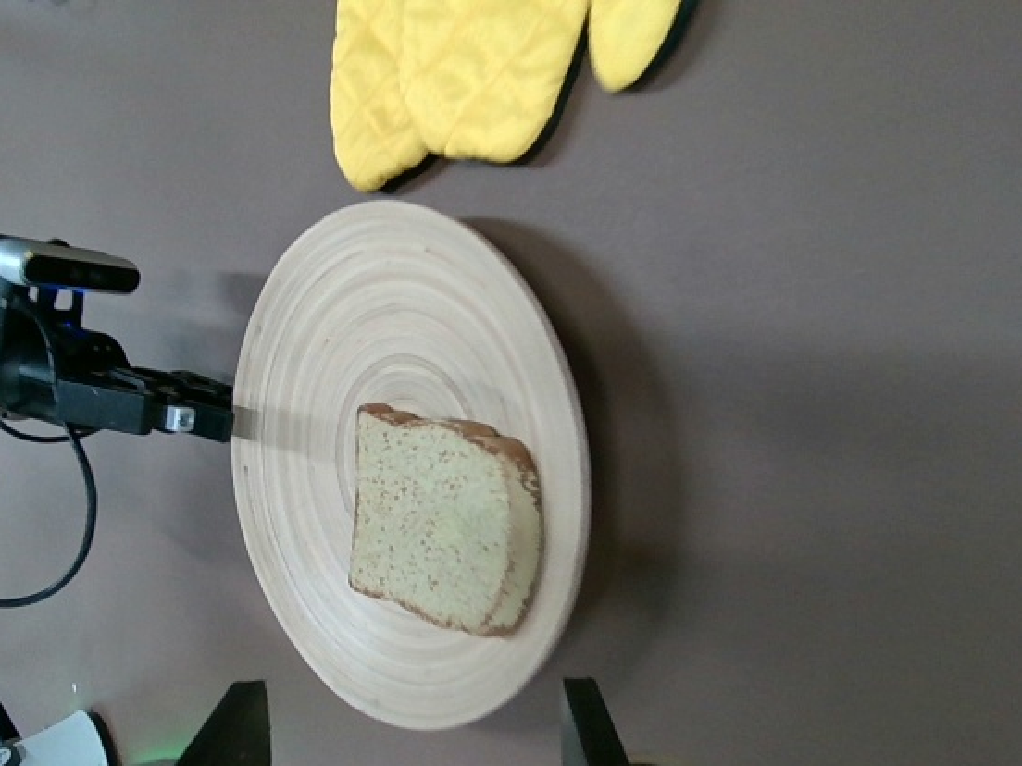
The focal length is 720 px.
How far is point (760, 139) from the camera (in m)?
0.288
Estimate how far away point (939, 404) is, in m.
0.253
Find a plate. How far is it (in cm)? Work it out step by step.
Location: (391, 306)
Endpoints: (410, 204), (410, 728)
Size in the image = 728 - 204 = 524 px
Physical size ≈ 29.2 cm
Depth = focal length · physical size / size in the image = 720 · 29.2 / 524 = 40.1 cm
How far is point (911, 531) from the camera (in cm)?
26.2
